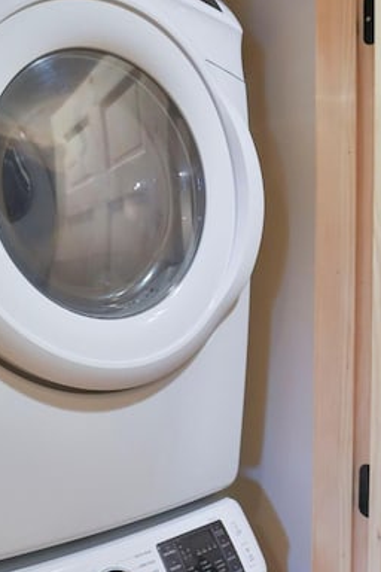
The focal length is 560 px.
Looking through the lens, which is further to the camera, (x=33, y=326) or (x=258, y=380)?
(x=258, y=380)

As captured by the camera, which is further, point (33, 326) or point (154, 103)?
point (154, 103)

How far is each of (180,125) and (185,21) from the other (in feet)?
0.54

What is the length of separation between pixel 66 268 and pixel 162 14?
409 millimetres

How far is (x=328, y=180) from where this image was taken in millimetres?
1003

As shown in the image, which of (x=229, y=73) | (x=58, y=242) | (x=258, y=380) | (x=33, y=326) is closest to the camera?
(x=33, y=326)

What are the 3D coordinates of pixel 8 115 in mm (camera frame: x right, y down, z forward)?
(-237, -219, 705)

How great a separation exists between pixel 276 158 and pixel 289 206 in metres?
0.10

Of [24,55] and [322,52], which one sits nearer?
[24,55]

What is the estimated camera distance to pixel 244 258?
2.90 feet

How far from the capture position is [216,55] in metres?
0.95

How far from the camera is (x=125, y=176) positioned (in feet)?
2.78

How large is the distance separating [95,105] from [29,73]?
0.12m

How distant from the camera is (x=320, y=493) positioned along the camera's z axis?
0.99 meters

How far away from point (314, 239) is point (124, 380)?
50cm

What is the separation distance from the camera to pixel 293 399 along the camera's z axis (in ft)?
3.60

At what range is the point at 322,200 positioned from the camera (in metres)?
1.01

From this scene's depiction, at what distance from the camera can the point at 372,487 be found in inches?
33.8

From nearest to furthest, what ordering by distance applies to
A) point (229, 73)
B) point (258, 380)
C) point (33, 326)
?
1. point (33, 326)
2. point (229, 73)
3. point (258, 380)

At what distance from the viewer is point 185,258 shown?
0.87 m

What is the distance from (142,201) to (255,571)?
23.7 inches

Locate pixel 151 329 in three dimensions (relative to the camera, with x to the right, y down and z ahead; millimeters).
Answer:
(-57, 60, 756)

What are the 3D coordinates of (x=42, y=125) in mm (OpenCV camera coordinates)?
(-205, -218, 752)
